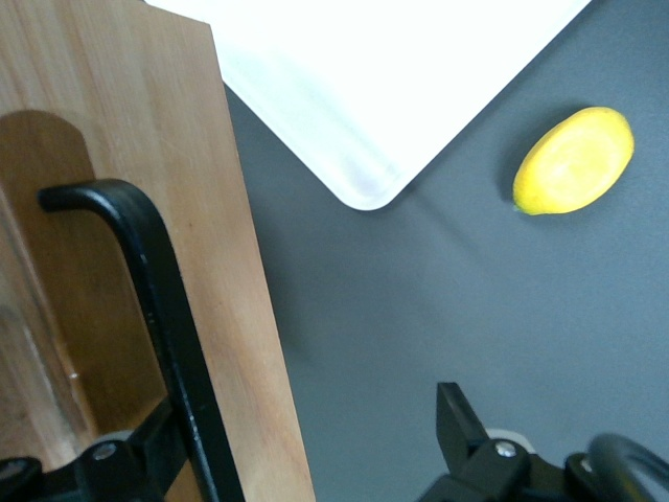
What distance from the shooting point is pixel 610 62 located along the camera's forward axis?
276mm

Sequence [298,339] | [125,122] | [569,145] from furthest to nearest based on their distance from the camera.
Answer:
[298,339] > [569,145] > [125,122]

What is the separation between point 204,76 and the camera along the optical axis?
0.617 ft

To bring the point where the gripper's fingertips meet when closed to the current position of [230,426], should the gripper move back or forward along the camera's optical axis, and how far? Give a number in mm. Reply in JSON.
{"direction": "forward", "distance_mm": 27}

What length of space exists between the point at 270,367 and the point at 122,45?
0.159 metres

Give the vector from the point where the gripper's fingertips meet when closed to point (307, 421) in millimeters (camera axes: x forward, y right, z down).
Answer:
(330, -28, 153)

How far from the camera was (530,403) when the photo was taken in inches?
14.88

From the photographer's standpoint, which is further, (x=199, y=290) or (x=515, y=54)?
(x=515, y=54)

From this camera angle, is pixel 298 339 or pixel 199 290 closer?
pixel 199 290

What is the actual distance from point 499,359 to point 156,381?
1.046ft

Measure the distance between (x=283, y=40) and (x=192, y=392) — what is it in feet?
1.040

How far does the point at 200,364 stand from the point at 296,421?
0.128 metres

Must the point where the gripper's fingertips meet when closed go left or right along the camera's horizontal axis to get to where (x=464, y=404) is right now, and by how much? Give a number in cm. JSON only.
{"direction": "right", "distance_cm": 4.7}

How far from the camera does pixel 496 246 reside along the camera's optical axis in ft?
1.123

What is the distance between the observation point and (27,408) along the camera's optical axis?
0.116 metres

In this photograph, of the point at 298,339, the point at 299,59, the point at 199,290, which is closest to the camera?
the point at 199,290

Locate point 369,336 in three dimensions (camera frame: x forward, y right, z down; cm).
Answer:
(41.4, 3.1, 8.7)

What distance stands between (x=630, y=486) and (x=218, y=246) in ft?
0.537

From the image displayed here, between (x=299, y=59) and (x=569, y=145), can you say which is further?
(x=299, y=59)

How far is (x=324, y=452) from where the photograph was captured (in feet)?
1.612

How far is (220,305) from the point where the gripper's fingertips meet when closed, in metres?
0.060

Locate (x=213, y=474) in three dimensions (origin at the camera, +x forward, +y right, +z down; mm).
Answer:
(122, -38, 68)

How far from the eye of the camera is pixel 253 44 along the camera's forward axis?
353 millimetres

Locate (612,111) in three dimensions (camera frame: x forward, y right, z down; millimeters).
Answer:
(263, 180, -92)

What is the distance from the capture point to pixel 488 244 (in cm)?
34.4

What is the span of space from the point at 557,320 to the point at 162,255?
1.107 feet

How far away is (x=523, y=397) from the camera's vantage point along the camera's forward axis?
37.8 centimetres
